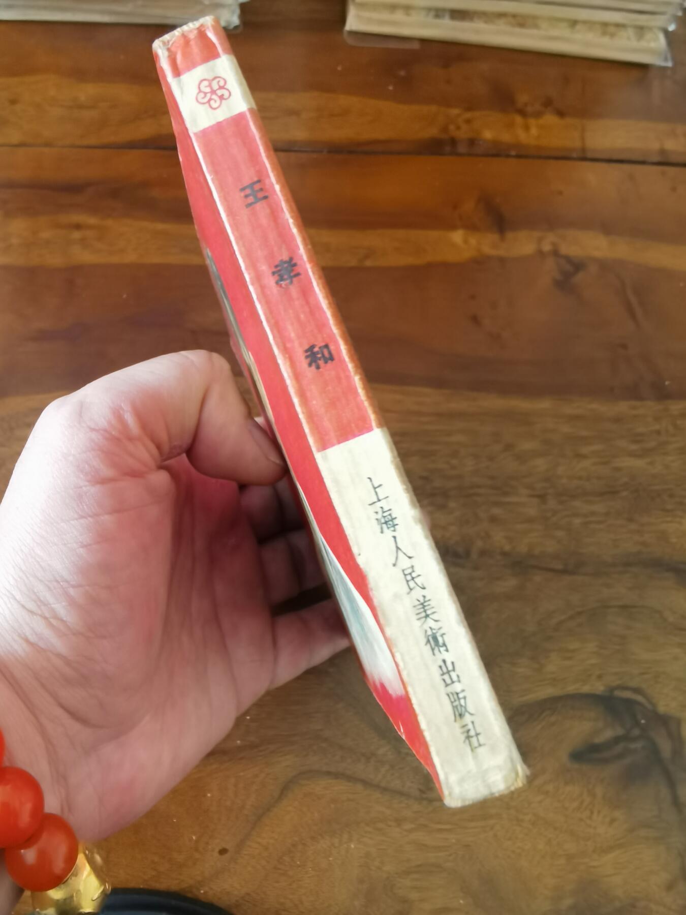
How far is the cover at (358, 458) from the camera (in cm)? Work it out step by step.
Edges: (163, 34), (476, 800)
Physical size: about 17.8 cm
Size in pixels = sqrt((476 - 163)^2 + (800 - 34)^2) = 827 px
Focal length: about 710 px
Distance from the camera = focal length * physical size / size in pixels = 710 * 17.8 / 827 = 15.3 cm
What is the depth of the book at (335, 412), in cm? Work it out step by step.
Edges: (164, 34), (478, 799)
Physical size: about 17.8 cm
Size in pixels = sqrt((478 - 164)^2 + (799 - 34)^2) = 827 px
Distance from the camera = focal length * physical size / size in pixels = 710 * 17.8 / 827 = 15.3 cm
